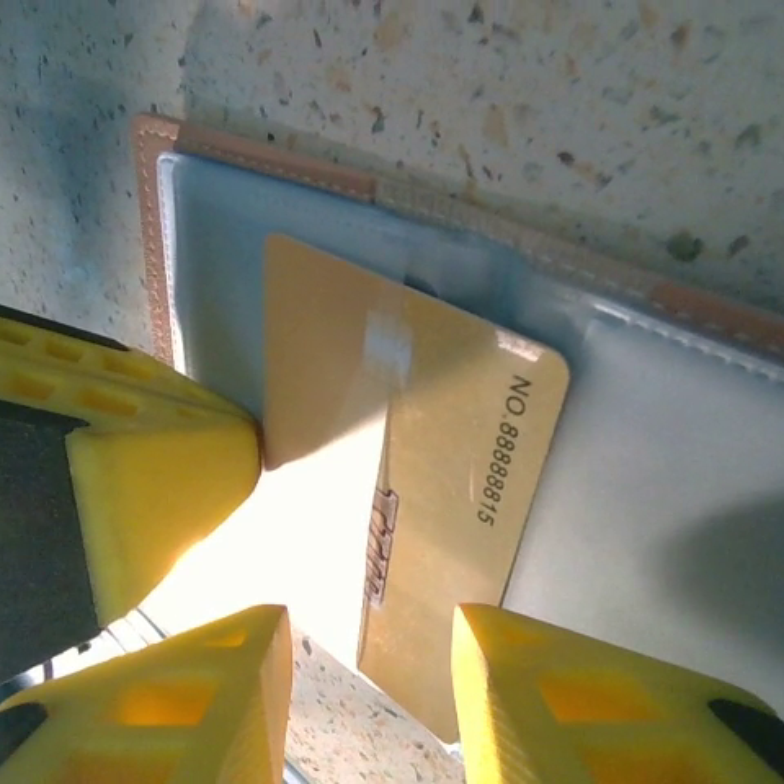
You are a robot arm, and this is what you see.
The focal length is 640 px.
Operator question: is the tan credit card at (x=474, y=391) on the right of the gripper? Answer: Yep.
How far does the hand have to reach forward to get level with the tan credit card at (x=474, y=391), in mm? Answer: 16
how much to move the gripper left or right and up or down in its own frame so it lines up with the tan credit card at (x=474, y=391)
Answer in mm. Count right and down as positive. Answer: 15, -32
